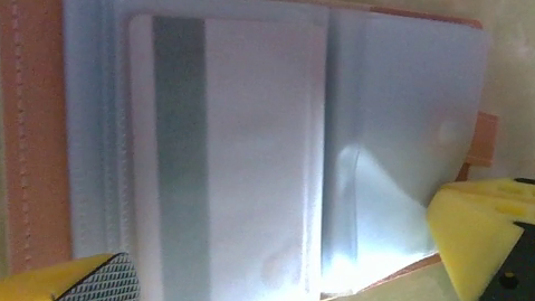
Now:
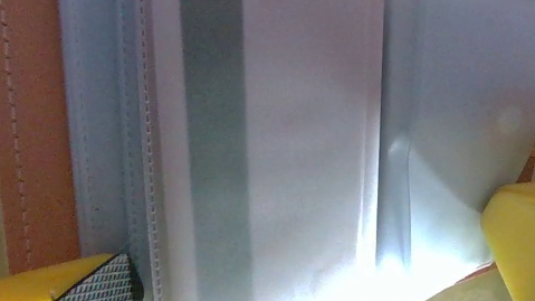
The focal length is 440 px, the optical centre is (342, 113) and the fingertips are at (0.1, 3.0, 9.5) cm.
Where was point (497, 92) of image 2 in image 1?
[434, 106]
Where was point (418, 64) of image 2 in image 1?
[364, 82]
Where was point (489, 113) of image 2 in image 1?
[429, 125]
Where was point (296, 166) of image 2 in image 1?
[250, 167]
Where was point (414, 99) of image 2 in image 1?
[361, 113]
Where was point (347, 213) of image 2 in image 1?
[295, 206]
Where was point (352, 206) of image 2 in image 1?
[299, 200]
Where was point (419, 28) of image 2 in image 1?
[365, 51]
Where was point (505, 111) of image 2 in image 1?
[443, 123]
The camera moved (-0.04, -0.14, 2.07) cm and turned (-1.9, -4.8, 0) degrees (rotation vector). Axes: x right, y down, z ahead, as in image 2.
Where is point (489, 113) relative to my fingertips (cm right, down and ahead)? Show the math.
In image 1: (429, 125)
Lens distortion: small
Corrected for the turn = (429, 125) rotated by (1.9, 4.8, 0) degrees = (468, 110)
Shift in x = 468 - 489 = -21 px
Pixels from centre = 468 - 342 = 126 px
Depth = (focal length * move right - pixels from centre * move ahead) / shift = (440 * (-0.04) - 126 * 2.07) / (-21) = (-17.6 - 260.82) / (-21) = -278.42 / (-21) = 13.3 cm
Right of the camera = (x - centre x) * depth / focal length = (489 - 342) * 13.3 / 440 = 4.4 cm
Down from the camera = (y - centre y) * depth / focal length = (113 - 113) * 13.3 / 440 = 0.0 cm
Offset = (right, down, depth) - fingertips = (4.4, 0.0, 13.3) - (0.1, 3.0, 9.5) = (4.3, -3.0, 3.8) cm
Is that point where the fingertips would close? no
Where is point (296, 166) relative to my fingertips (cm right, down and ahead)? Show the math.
In image 1: (250, 167)
Lens distortion: small
Corrected for the turn = (250, 167) rotated by (1.9, 4.8, 0) degrees = (288, 152)
Shift in y = 152 - 166 = -14 px
Pixels from centre = 152 - 113 = 39 px
Depth = (focal length * move down - pixels from centre * move ahead) / shift = (440 * (-0.14) - 39 * 2.07) / (-14) = (-61.6 - 80.73) / (-14) = -142.33 / (-14) = 10.2 cm
Right of the camera = (x - centre x) * depth / focal length = (296 - 342) * 10.2 / 440 = -1.1 cm
Down from the camera = (y - centre y) * depth / focal length = (166 - 113) * 10.2 / 440 = 1.2 cm
Offset = (right, down, depth) - fingertips = (-1.1, 1.2, 10.2) - (0.1, 3.0, 9.5) = (-1.2, -1.8, 0.7) cm
Is that point where the fingertips would close? maybe
